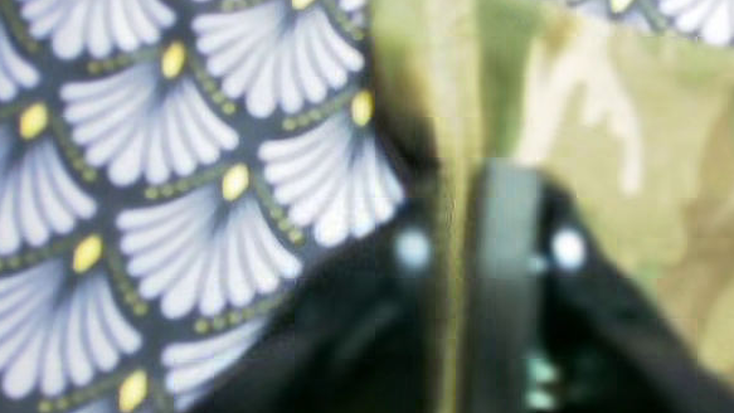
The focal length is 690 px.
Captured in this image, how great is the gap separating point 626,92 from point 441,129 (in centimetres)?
3.3

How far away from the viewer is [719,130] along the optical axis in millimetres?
111

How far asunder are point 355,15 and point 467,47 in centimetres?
2.9

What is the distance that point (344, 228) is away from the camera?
124 mm

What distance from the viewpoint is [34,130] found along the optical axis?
0.141 metres

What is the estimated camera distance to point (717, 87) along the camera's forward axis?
0.372ft

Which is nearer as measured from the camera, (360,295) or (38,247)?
(360,295)

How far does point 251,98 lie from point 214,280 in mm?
35

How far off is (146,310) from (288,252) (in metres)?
0.027

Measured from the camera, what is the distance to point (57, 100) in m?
0.142

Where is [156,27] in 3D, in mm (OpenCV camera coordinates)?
(-40, -35, 144)

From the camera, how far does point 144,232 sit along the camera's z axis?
0.131 meters

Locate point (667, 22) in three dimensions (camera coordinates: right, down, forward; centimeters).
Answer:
(5.7, -3.5, 12.5)

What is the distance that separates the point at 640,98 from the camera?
11.5 centimetres

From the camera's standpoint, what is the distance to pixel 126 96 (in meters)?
0.140

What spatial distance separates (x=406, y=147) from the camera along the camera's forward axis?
0.404ft

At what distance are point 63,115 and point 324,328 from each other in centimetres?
8.4

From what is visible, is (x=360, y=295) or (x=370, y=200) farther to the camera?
(x=370, y=200)

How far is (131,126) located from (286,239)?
38mm

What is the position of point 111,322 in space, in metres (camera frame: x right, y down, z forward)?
(-0.044, 0.021, 0.126)
